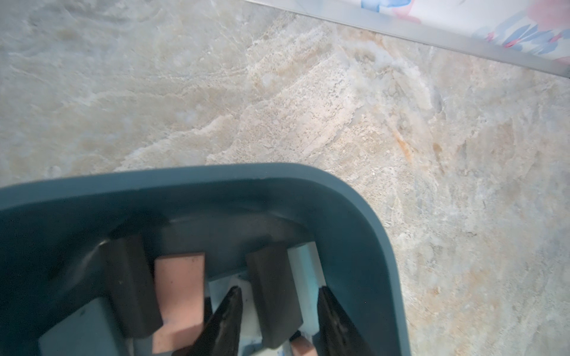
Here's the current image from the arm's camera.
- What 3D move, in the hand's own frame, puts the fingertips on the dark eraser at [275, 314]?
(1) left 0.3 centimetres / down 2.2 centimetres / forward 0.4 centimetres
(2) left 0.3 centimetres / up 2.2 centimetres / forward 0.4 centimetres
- 1
